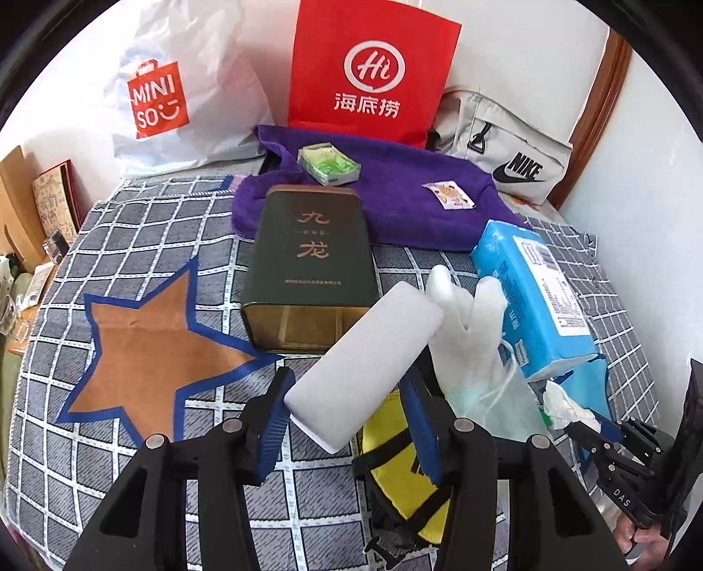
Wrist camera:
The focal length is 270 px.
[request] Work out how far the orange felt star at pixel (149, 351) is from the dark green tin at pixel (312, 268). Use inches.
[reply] 5.5 inches.
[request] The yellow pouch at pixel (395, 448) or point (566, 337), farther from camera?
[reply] Point (566, 337).
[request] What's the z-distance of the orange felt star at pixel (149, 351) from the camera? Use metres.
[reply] 0.162 metres.
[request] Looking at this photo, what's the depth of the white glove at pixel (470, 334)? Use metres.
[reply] 0.169 metres.
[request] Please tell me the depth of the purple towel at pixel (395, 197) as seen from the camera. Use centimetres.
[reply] 31.9 centimetres.
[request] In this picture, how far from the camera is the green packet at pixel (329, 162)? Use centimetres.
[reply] 29.9 centimetres.
